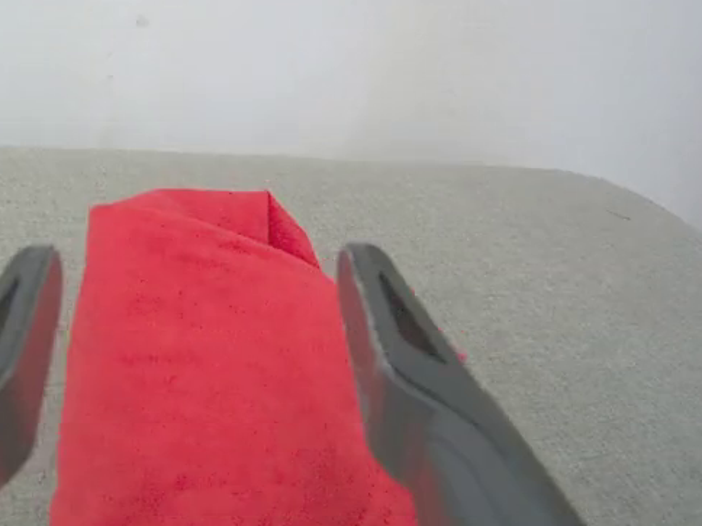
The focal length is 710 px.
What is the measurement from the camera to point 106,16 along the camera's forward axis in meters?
0.486

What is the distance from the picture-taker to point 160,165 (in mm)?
412

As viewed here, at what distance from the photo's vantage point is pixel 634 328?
41.1cm

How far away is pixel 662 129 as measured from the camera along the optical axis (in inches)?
33.80

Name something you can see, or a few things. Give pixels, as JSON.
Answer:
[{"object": "garment", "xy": [208, 470]}]

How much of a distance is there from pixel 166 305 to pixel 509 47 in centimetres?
56.2

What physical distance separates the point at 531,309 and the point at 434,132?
350mm

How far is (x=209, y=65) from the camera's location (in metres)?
0.550

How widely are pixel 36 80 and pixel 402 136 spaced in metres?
0.341

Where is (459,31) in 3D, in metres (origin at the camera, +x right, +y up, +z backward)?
(0.094, 0.204, -0.640)

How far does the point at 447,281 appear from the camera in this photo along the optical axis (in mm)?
383

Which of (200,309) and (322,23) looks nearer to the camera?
(200,309)

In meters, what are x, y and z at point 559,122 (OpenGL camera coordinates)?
(0.209, 0.145, -0.772)

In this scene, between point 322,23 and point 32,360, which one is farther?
point 322,23

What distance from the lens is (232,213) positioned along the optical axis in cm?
24.0

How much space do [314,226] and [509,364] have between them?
0.119m

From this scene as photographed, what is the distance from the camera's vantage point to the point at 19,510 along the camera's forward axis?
20.0cm

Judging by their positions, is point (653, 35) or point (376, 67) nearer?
point (376, 67)
